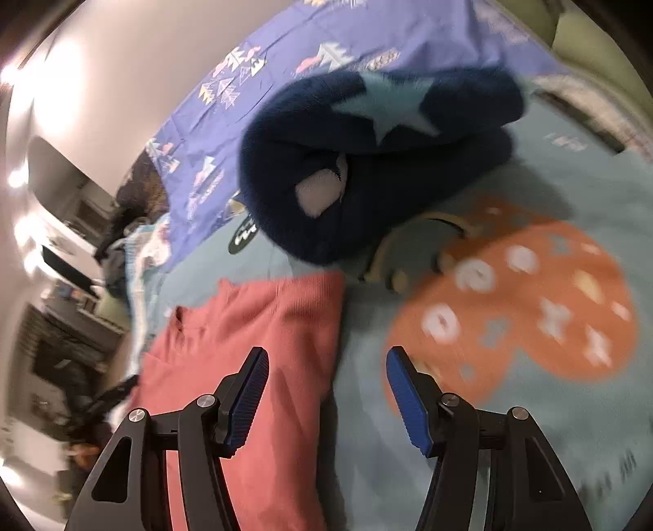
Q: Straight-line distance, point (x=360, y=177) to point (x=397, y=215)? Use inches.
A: 1.4 inches.
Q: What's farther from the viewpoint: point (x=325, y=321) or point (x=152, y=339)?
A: Point (x=152, y=339).
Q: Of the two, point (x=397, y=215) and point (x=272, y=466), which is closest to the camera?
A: Point (x=272, y=466).
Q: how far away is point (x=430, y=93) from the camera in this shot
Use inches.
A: 3.5 inches.
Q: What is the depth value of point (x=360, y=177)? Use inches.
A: 5.4 inches.
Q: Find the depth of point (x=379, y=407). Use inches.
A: 4.6 inches.
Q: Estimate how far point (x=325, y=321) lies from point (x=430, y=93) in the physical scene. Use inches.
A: 5.5 inches.
